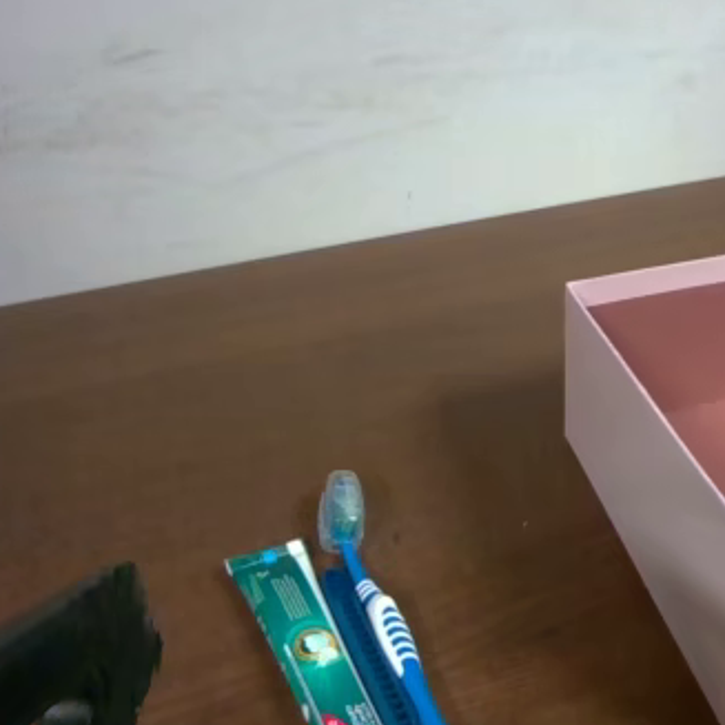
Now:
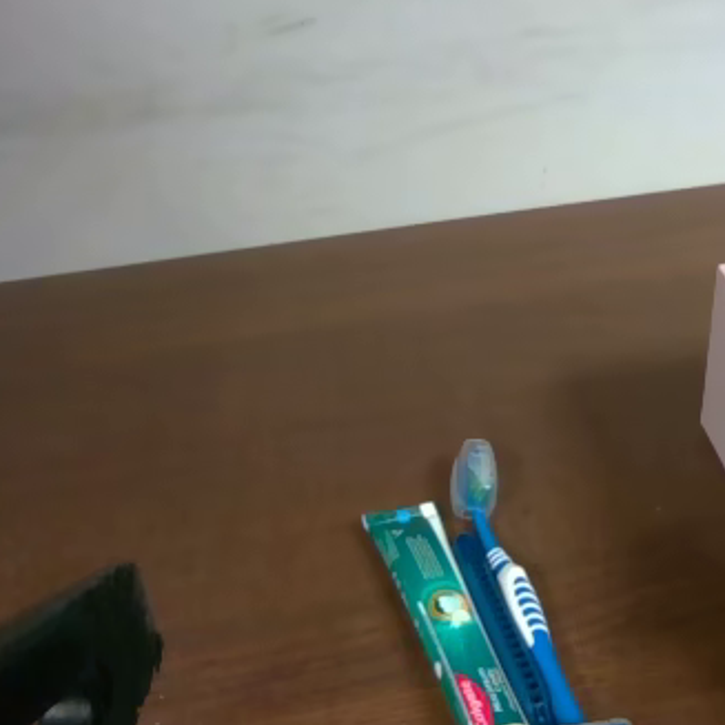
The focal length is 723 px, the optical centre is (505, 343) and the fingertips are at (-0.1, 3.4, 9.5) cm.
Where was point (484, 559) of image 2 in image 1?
[353, 592]
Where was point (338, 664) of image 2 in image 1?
[203, 719]
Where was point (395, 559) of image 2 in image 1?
[260, 603]
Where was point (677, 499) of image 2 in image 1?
[543, 513]
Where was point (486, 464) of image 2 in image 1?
[352, 495]
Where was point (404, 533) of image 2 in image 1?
[269, 574]
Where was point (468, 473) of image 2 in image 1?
[334, 506]
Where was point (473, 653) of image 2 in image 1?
[340, 691]
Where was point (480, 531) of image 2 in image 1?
[348, 564]
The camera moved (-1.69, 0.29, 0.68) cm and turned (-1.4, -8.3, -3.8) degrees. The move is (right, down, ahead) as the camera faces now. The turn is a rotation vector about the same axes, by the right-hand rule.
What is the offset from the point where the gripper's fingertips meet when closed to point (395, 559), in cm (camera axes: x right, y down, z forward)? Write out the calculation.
Same point in image 1: (260, 603)
Lens distortion: small
With the camera's turn undone = (260, 603) rotated by (1.4, 8.3, 3.8) degrees = (358, 561)
Parallax in x = 358 − 395 = -37 px
Pixels from centre = 358 − 505 = -147 px
Depth = (focal length × move right − pixels from centre × move ahead) ÷ parallax = (723 × (-1.69) − (-147) × 0.68) ÷ (-37) = (-1221.87 − (-99.96)) ÷ (-37) = -1121.91 ÷ (-37) = 30.3 cm
Right of the camera = (x − centre x) × depth ÷ focal length = (395 − 505) × 30.3 ÷ 723 = -4.6 cm
Down from the camera = (y − centre y) × depth ÷ focal length = (559 − 343) × 30.3 ÷ 723 = 9.1 cm
Offset = (right, down, depth) − fingertips = (-4.6, 9.1, 30.3) − (-0.1, 3.4, 9.5) = (-4.5, 5.7, 20.8) cm
Between the fingers? no
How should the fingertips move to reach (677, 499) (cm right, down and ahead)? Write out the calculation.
Same point in image 1: (543, 513)
Lens distortion: small
With the camera's turn undone = (543, 513) rotated by (1.4, 8.3, 3.8) degrees = (638, 503)
Parallax in x = 638 − 677 = -39 px
Pixels from centre = 638 − 505 = 133 px
Depth = (focal length × move right − pixels from centre × move ahead) ÷ parallax = (723 × (-1.69) − 133 × 0.68) ÷ (-39) = (-1221.87 − 90.44) ÷ (-39) = -1312.31 ÷ (-39) = 33.6 cm
Right of the camera = (x − centre x) × depth ÷ focal length = (677 − 505) × 33.6 ÷ 723 = 8.0 cm
Down from the camera = (y − centre y) × depth ÷ focal length = (499 − 343) × 33.6 ÷ 723 = 7.2 cm
Offset = (right, down, depth) − fingertips = (8.0, 7.2, 33.6) − (-0.1, 3.4, 9.5) = (8.1, 3.8, 24.1) cm
Between the fingers? no
